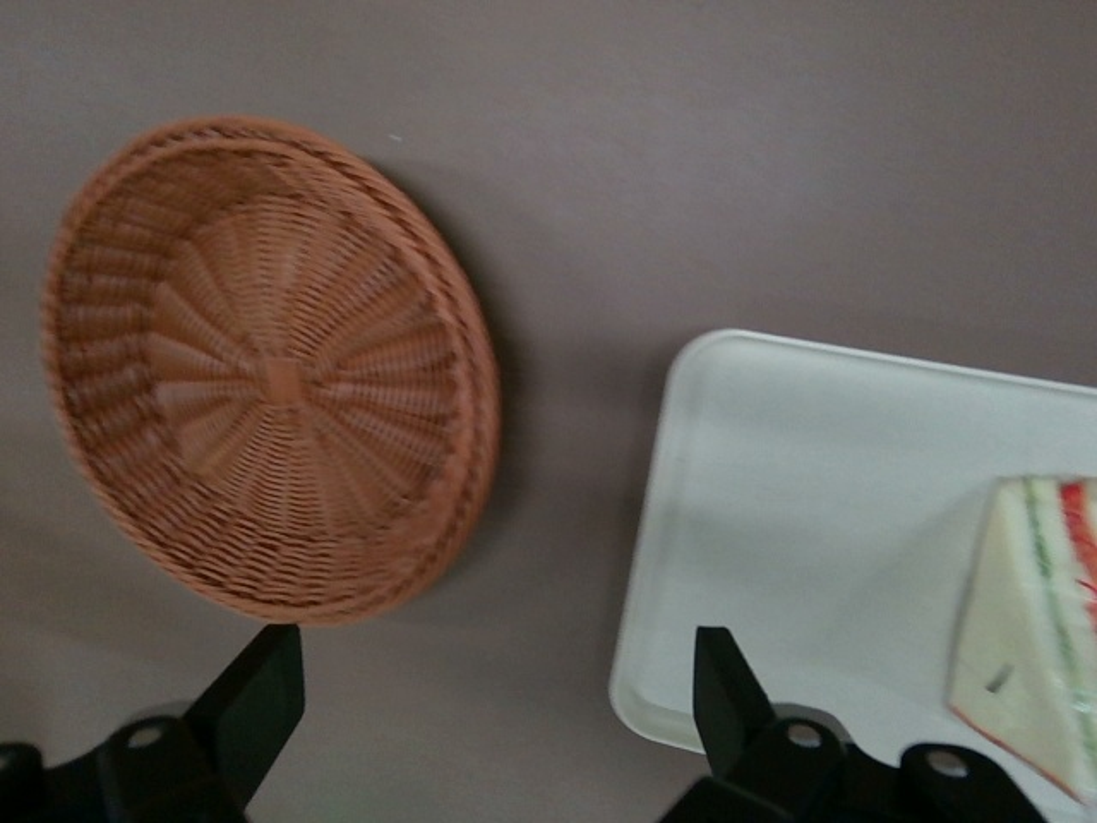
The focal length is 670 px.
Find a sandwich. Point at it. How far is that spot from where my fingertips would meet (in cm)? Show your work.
Where the fingertips would meet: at (503, 633), depth ≈ 16.3 cm
Sandwich: at (1031, 635), depth ≈ 36.0 cm
Ahead = object depth - fingertip depth = 36.0 - 16.3 = 19.7 cm
Right of the fingertips ≈ 27.2 cm
Down from the fingertips ≈ 6.5 cm
Total distance = √(ahead² + right² + down²) = √(19.7² + 27.2² + 6.5²) = 34.2 cm
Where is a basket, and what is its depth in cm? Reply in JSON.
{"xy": [259, 369], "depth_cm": 42.4}
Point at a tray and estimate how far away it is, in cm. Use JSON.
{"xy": [756, 516], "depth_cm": 38.4}
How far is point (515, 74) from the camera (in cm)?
35.4
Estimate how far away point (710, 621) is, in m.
0.407
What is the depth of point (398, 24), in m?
0.361
